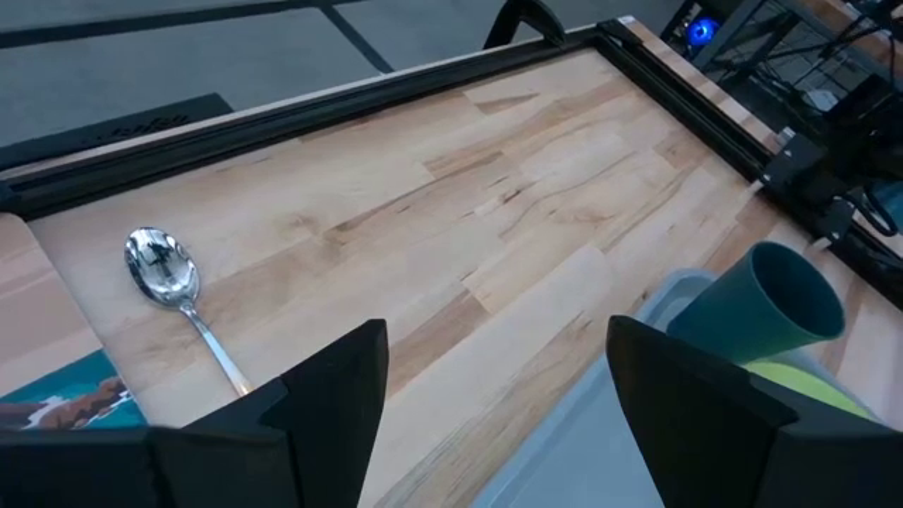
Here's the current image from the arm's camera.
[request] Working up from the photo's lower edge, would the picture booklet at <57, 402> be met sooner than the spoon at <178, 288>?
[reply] yes
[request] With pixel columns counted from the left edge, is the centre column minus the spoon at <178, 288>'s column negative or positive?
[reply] positive
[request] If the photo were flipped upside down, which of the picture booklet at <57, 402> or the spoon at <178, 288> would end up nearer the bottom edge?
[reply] the spoon
